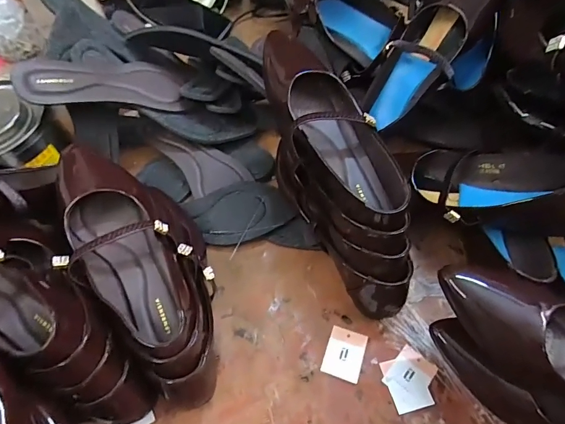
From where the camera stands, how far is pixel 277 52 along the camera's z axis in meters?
0.437

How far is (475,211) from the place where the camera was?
448mm

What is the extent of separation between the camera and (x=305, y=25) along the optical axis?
60.7 cm

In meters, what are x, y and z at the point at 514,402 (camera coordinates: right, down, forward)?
(0.197, 0.162, 0.321)

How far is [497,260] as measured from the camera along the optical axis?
1.342 ft

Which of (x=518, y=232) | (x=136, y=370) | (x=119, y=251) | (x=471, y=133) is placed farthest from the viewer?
(x=471, y=133)

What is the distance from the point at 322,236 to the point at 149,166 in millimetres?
271

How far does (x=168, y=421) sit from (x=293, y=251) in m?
0.228

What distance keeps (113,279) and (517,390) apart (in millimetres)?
384

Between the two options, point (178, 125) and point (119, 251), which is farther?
point (178, 125)

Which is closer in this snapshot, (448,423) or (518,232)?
(448,423)

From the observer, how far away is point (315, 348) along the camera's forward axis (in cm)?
41.3

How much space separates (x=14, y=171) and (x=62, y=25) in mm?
196

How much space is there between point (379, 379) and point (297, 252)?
0.170 m

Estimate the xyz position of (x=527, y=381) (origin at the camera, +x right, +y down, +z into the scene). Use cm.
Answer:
(20.1, 13.9, 31.0)

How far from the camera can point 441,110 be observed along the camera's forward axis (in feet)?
1.693

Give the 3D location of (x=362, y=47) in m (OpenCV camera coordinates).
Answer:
(0.119, -0.245, 0.564)

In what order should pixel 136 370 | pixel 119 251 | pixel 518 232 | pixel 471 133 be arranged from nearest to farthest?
pixel 136 370 → pixel 119 251 → pixel 518 232 → pixel 471 133

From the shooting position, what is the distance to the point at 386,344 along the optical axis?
408 millimetres

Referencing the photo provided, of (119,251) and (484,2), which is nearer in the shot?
(119,251)

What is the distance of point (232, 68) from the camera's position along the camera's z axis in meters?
0.508

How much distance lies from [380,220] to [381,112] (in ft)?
0.781

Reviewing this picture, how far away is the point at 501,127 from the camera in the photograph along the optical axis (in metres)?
0.482
